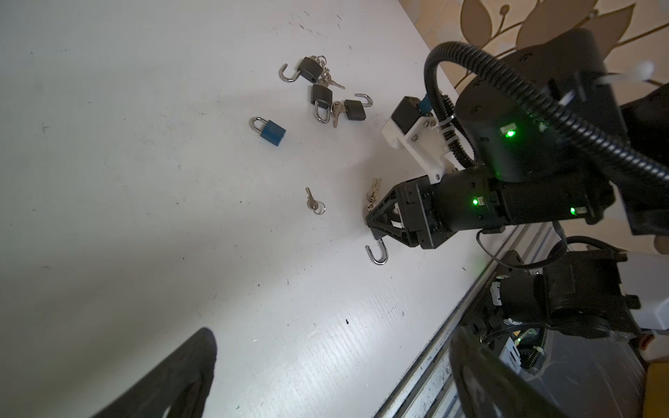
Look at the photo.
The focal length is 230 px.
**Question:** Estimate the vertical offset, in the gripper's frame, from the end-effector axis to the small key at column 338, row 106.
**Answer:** Up: 5.8 centimeters

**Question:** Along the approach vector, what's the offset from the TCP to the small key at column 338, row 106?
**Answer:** ~32.7 centimeters

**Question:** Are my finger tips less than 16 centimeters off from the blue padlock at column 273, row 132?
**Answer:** Nope

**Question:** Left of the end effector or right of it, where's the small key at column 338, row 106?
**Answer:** Right

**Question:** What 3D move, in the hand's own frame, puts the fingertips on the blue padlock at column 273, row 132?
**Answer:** Left: 7.4 centimeters; up: 3.6 centimeters; forward: 24.4 centimeters

